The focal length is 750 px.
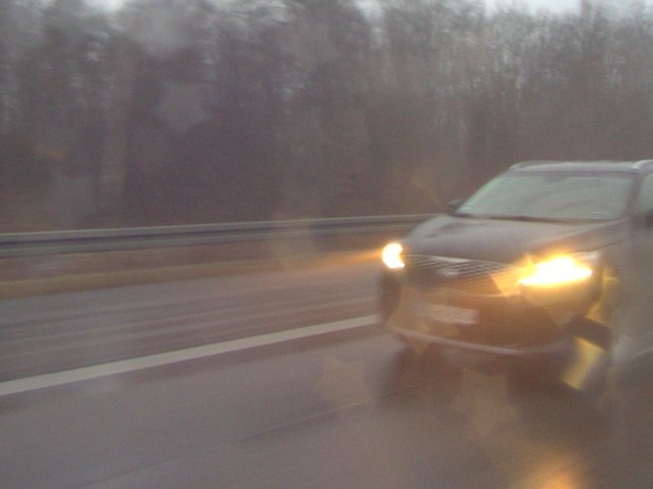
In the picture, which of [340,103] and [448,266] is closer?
[448,266]

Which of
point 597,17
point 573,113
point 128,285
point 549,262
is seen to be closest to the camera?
point 549,262

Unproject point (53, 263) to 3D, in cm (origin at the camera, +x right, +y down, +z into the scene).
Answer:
(-773, 54, 2062)

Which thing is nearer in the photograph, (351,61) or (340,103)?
(351,61)

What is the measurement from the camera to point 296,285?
10.8 m

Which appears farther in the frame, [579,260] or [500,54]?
[500,54]

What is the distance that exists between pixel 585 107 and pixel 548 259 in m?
45.5

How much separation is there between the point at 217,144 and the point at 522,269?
1356 cm

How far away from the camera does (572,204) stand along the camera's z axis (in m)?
8.19

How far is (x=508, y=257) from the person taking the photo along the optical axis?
19.6 feet

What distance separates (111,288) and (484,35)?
2872 inches

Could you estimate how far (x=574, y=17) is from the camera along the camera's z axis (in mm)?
48267

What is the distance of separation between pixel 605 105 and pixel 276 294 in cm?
4193

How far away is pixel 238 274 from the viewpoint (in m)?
12.0

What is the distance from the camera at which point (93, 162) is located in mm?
38306

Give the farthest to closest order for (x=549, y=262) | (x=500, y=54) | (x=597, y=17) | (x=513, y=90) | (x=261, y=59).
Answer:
1. (x=500, y=54)
2. (x=597, y=17)
3. (x=261, y=59)
4. (x=513, y=90)
5. (x=549, y=262)

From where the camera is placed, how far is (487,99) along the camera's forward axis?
27091 millimetres

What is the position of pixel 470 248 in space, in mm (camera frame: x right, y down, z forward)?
(1100, 20, 6201)

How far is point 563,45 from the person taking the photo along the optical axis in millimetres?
50845

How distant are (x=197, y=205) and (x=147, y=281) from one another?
357 inches

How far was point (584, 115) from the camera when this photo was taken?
4861cm

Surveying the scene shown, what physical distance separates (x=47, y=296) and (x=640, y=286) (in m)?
6.50

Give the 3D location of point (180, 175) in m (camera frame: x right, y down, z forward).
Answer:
(-3.78, -1.72, 19.13)
